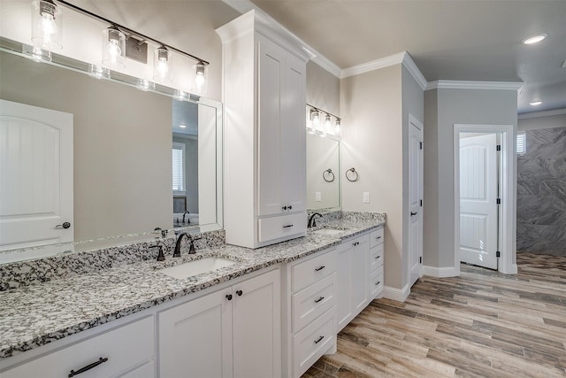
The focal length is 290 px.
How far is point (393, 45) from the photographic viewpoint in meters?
2.86

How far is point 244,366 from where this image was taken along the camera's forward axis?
1.47 m

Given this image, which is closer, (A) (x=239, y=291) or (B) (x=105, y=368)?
(B) (x=105, y=368)

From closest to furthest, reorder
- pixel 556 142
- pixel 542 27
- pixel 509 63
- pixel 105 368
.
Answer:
pixel 105 368, pixel 542 27, pixel 509 63, pixel 556 142

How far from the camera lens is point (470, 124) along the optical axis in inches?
154

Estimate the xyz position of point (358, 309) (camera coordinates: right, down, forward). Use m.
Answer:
(0.71, 1.13, 2.69)

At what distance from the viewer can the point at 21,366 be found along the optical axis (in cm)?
79

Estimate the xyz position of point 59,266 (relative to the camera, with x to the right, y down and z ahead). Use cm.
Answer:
(-100, 34, 128)

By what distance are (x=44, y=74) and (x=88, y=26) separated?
0.35 metres

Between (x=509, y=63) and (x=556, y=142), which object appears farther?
(x=556, y=142)

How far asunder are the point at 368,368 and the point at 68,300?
1.89m

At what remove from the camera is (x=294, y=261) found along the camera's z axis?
1.77m

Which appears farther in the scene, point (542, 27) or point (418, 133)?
point (418, 133)

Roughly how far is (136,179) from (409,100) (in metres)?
3.00

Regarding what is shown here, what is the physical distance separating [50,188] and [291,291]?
1342mm

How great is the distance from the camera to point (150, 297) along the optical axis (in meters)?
1.07

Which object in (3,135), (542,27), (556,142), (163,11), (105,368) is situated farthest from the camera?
(556,142)

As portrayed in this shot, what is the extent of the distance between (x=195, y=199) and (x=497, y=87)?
4302 mm

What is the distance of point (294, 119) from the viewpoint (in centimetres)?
225

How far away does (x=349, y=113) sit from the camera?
347 cm

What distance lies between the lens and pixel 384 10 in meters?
2.28

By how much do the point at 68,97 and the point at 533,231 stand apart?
6872 millimetres

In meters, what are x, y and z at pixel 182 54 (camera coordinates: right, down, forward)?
(-0.63, -0.84, 1.79)
